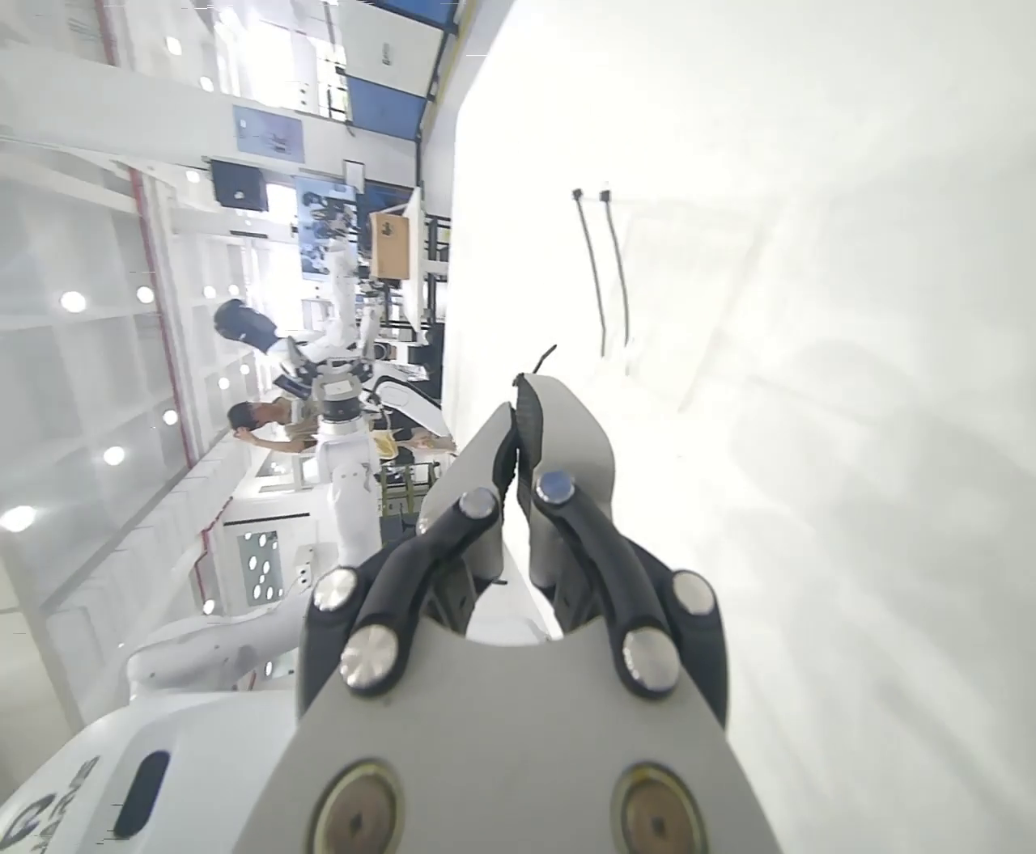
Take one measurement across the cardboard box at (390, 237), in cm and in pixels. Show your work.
True size ≈ 28.9 cm
Edges: (390, 214), (390, 278)
Apparent size = 278 − 214 = 64 px
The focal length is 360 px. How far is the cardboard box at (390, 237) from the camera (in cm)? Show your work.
Depth = focal length × true size ÷ apparent size = 360 × 28.9 ÷ 64 = 162.6 cm
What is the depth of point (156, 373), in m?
3.872
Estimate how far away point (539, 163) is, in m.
0.330
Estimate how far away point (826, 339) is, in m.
0.117
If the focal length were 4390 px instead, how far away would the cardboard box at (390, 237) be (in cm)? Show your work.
Depth = focal length × true size ÷ apparent size = 4390 × 28.9 ÷ 64 = 1982.4 cm
